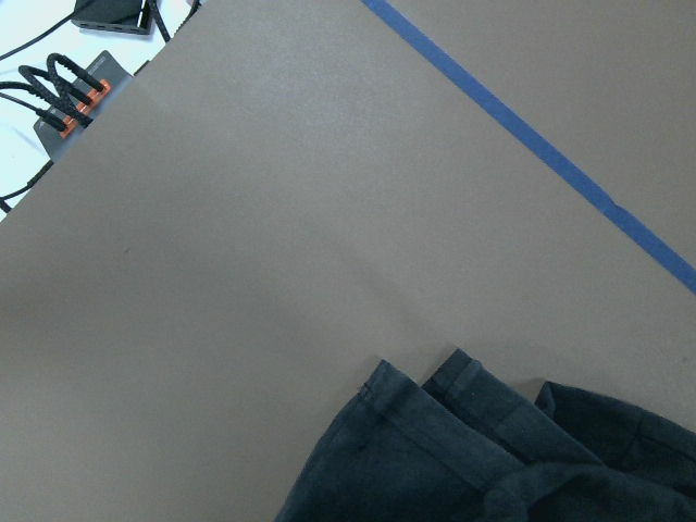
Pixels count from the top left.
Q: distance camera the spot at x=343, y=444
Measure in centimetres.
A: Approximately 26.5 cm.
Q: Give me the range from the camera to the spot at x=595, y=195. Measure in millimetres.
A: It's roughly 278 mm from the lens.
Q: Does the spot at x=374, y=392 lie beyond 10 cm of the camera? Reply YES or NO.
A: YES
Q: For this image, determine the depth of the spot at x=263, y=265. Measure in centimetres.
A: Estimated at 30.1 cm.
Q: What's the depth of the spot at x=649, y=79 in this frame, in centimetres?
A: Roughly 28.0 cm.
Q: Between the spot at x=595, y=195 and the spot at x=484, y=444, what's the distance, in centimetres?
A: 14.8 cm or so.
